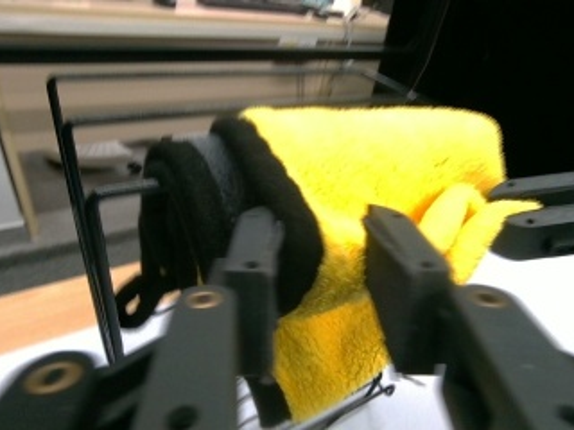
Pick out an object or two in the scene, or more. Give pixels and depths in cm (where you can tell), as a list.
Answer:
- rack [92, 260]
- cloth [375, 171]: 14.5 cm

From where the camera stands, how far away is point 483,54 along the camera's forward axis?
1.452 meters

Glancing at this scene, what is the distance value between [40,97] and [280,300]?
133.3 centimetres

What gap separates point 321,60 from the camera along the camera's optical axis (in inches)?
49.85

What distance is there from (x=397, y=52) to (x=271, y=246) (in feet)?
4.918

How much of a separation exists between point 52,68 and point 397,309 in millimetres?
1342

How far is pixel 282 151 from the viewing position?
0.131 meters

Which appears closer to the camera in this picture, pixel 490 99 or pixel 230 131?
pixel 230 131

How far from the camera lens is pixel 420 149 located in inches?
6.12

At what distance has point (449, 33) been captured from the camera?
1391 mm

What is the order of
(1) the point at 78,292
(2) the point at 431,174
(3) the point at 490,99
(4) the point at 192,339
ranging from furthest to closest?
(3) the point at 490,99, (1) the point at 78,292, (2) the point at 431,174, (4) the point at 192,339

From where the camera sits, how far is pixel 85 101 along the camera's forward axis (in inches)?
48.17

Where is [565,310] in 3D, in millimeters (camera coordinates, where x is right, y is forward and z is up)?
(356, 499, -122)

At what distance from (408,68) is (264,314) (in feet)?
5.107

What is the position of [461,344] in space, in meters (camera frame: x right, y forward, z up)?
(0.030, 0.067, -0.022)

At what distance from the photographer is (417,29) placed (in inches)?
54.33

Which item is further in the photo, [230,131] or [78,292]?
[78,292]

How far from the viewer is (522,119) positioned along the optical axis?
1362mm
